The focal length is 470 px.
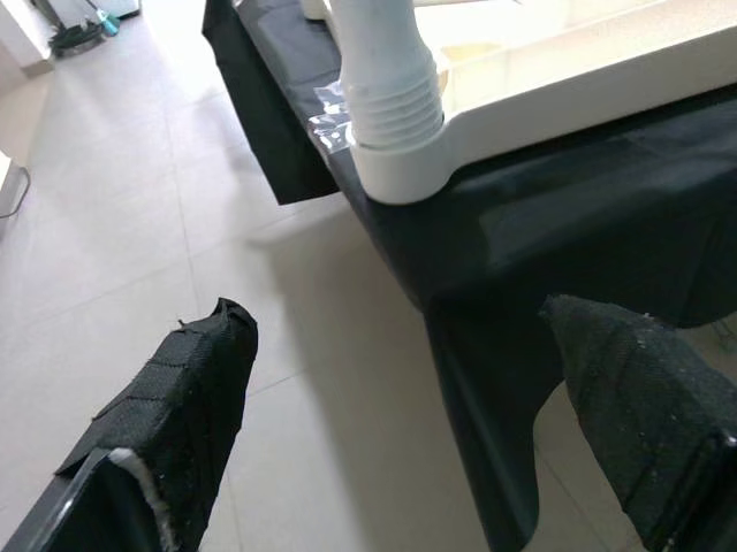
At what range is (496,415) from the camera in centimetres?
25.2

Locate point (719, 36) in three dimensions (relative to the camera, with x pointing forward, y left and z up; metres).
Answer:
(0.265, -0.192, 0.132)

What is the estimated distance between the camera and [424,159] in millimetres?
265

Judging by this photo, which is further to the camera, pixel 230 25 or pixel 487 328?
pixel 230 25

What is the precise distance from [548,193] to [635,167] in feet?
0.16

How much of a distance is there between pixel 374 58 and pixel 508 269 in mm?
126

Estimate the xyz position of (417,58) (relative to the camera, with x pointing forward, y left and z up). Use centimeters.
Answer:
(23.5, -2.1, 10.7)

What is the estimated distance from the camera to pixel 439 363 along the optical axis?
0.25m

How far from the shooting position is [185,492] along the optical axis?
0.231 feet

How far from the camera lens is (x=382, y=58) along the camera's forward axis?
23.5 centimetres

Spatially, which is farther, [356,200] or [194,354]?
[356,200]

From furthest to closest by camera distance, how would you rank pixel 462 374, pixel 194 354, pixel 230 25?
pixel 230 25 > pixel 462 374 > pixel 194 354

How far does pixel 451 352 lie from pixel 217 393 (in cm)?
17.8

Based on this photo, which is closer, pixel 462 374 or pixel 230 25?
pixel 462 374

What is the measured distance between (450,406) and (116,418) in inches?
8.17

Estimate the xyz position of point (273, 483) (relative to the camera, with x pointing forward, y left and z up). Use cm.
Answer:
(90.1, 19.5, -40.3)

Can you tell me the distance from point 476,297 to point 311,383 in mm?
831

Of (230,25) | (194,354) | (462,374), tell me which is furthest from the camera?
(230,25)

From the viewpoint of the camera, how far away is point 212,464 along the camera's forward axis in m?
0.08

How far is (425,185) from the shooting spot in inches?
10.84

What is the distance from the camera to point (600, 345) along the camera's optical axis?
0.276 ft

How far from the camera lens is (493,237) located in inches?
9.90

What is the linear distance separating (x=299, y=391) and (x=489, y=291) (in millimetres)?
836
